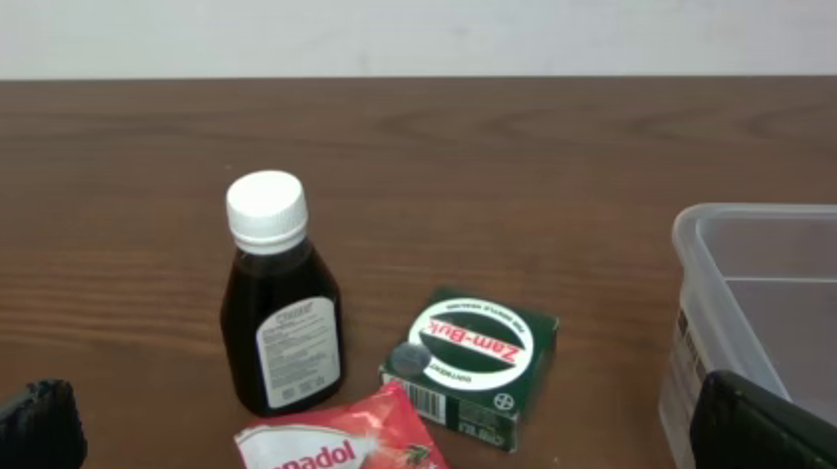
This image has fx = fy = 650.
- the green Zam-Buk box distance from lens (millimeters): 282
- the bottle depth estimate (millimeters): 257
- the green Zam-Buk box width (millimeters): 61
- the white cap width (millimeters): 29
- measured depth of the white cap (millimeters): 243
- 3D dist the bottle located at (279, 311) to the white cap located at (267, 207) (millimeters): 44
